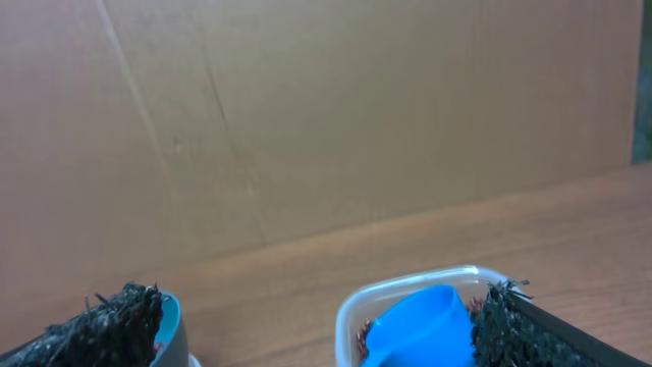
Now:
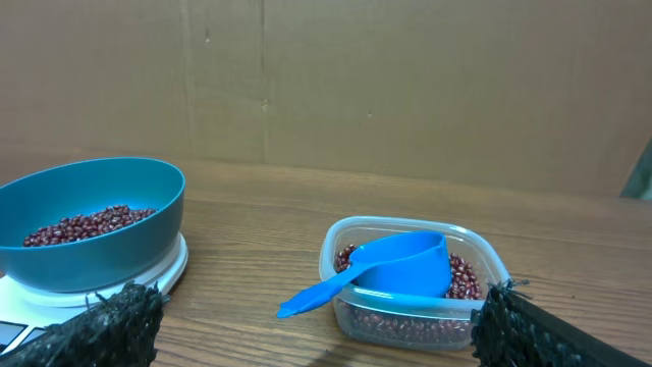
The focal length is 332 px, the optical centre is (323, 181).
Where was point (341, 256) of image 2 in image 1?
[360, 339]
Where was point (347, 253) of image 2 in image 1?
[365, 333]
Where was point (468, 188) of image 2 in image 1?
[473, 206]
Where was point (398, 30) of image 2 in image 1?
[351, 82]
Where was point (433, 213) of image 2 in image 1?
[446, 247]
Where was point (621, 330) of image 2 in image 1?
out of view
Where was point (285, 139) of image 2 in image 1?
[279, 215]
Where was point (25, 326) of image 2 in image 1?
out of view
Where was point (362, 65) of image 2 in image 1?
[328, 124]
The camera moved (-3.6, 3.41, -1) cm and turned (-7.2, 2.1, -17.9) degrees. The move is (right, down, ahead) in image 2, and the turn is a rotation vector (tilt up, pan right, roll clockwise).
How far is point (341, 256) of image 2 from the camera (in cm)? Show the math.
In image 1: (360, 339)
Lens distortion: small
Corrected for the turn = (360, 339) rotated by (7.2, -2.1, 17.9) degrees = (305, 293)
Parallax in y = 293 - 256 = 37 px
Pixels from centre = 293 - 181 = 112 px
Depth = (focal length · move down - pixels from centre · move ahead) / parallax = (332 · 3.41 - 112 · (-1)) / 37 = (1132.12 - (-112)) / 37 = 1244.12 / 37 = 33.6 cm
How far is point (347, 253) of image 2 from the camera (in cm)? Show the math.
In image 1: (365, 333)
Lens distortion: small
Corrected for the turn = (365, 333) rotated by (7.2, -2.1, 17.9) degrees = (311, 289)
Parallax in x = 311 - 347 = -36 px
Pixels from centre = 311 - 323 = -12 px
Depth = (focal length · move right - pixels from centre · move ahead) / parallax = (332 · (-3.6) - (-12) · (-1)) / (-36) = (-1195.2 - 12) / (-36) = -1207.2 / (-36) = 33.5 cm
